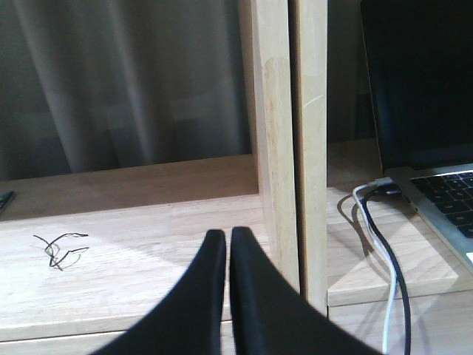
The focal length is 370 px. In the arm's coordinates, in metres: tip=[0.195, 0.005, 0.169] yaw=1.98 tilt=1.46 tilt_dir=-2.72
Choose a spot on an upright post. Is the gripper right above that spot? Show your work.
Upright post: pixel (288, 148)
Spot straight below the gripper: below the image
Offset right in the image ≈ 0.040 m
Offset up in the image ≈ 0.135 m
Image right, in the arm's axes = (cos(yaw), sin(yaw)) = (cos(1.98), sin(1.98)) = (-0.398, 0.917)
Image up, in the arm's axes = (-sin(yaw), cos(yaw)) = (-0.917, -0.398)
Move = offset right × image right + offset up × image up = 0.040 × (-0.398, 0.917) + 0.135 × (-0.917, -0.398) = (-0.140, -0.017) m
New position = tip + move = (0.195, 0.005) + (-0.140, -0.017) = (0.055, -0.012) m
Length of the move = √((-0.140)² + (-0.017)²) = 0.141 m
Lined up (within 0.02 m)? 0.141 ≥ 0.02, so no
